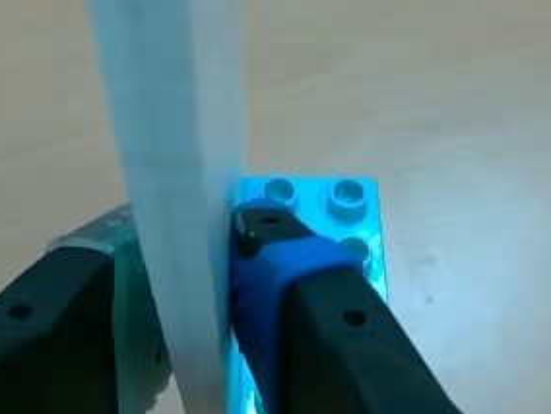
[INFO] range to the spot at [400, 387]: 76 mm.
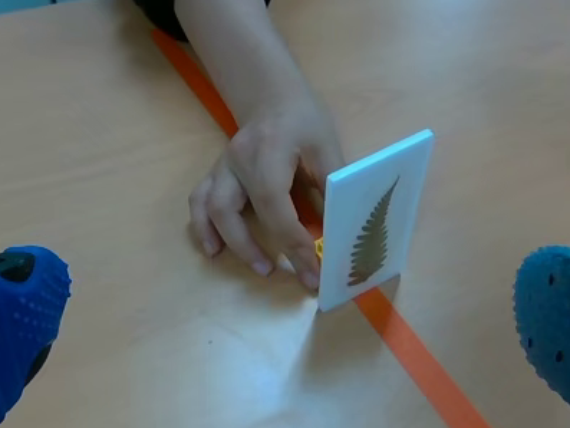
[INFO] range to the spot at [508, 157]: 444 mm.
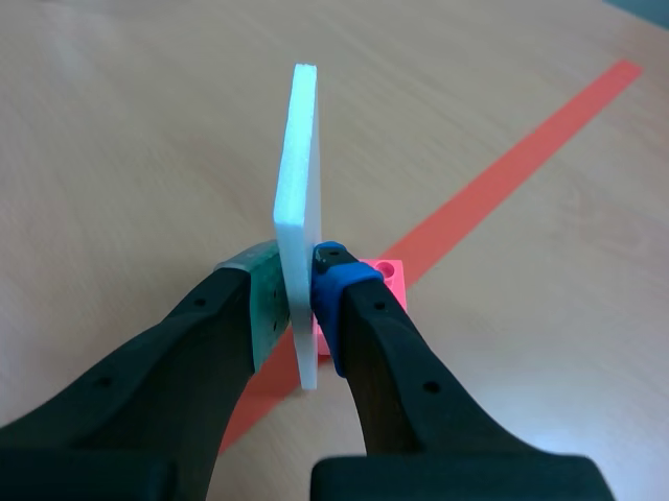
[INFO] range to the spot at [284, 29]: 301 mm.
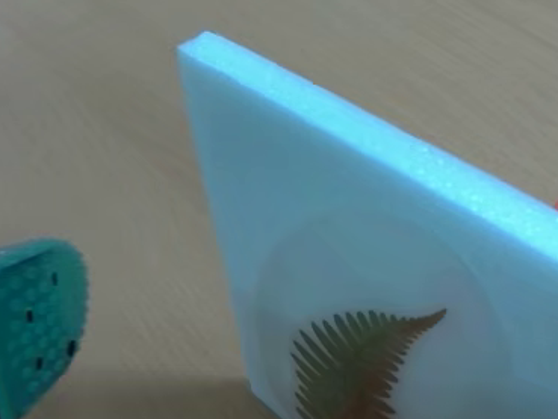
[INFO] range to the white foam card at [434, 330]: 76 mm.
